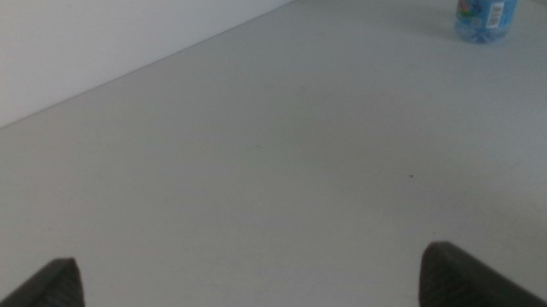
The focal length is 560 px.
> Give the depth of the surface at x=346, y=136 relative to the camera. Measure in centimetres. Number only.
58.8
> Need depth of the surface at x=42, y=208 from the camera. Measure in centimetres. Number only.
52.8
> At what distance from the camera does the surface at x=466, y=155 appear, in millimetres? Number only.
556
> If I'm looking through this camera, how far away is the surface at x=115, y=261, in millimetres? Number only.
476
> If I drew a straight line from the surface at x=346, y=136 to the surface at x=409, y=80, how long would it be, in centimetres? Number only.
12.2
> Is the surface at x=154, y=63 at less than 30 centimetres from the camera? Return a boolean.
false
